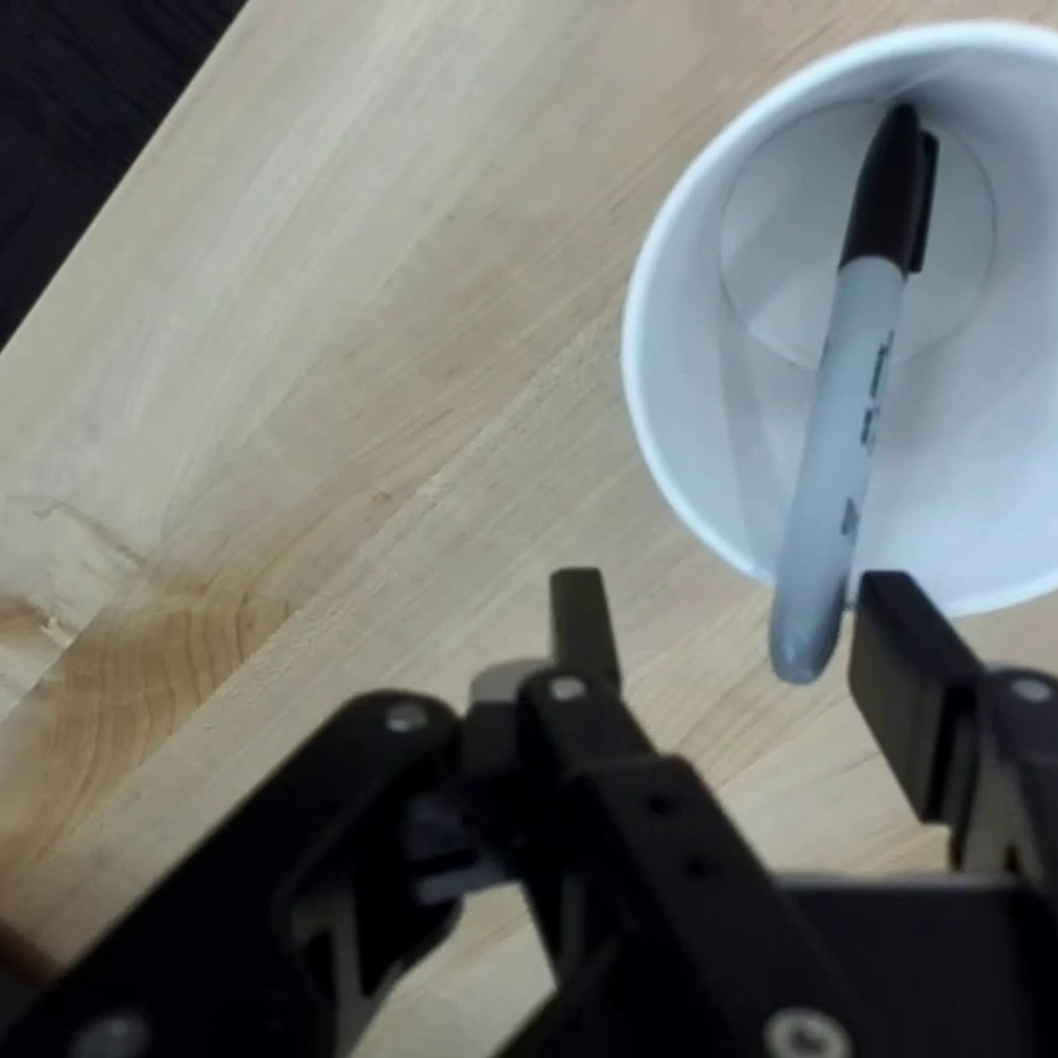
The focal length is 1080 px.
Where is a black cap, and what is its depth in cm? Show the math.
Position in the image: (889, 222)
Endpoints: (856, 182), (930, 192)
Size in the image = √((930 − 856)² + (192 − 182)²) = 75 px
Actual size ≈ 1.4 cm
Depth = focal length × actual size ÷ size in the image = 1080 × 1.4 ÷ 75 = 20.2 cm
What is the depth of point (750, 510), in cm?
18.9
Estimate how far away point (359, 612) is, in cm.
32.1
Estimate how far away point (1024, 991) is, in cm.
8.4
